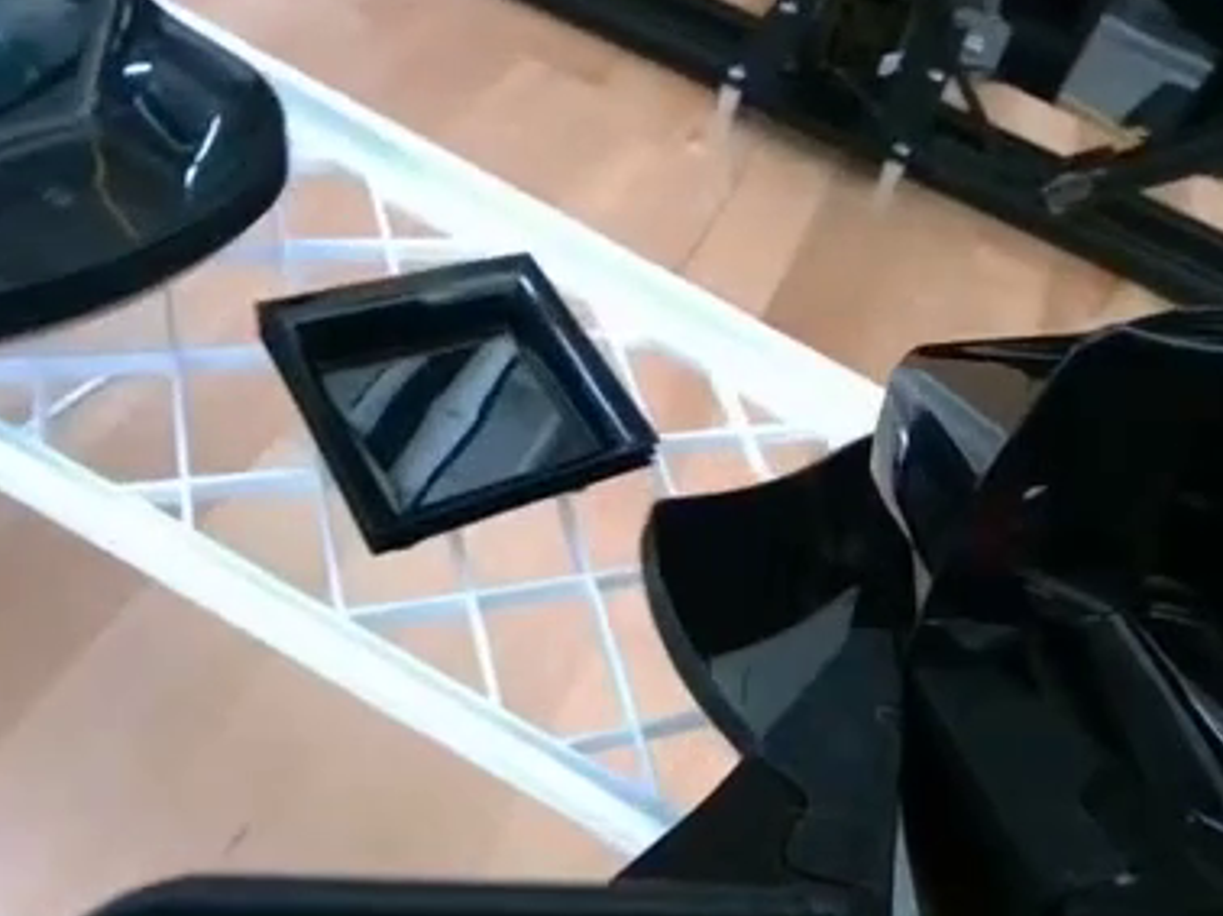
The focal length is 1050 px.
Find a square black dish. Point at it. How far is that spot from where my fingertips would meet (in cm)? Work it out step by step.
Where the fingertips would meet: pixel (870, 679), depth ~ 11.0 cm
Square black dish: pixel (473, 415), depth ~ 22.1 cm
Forward = object depth - fingertip depth = 22.1 - 11.0 = 11.1 cm
Right of the fingertips ~ -7.3 cm
Down from the fingertips ~ -3.6 cm
Distance = sqrt(forward**2 + right**2 + down**2) = sqrt(11.1**2 + (-7.3)**2 + (-3.6)**2) = 13.8 cm
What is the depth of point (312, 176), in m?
0.280
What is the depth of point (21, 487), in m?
0.198
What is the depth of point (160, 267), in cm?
20.9
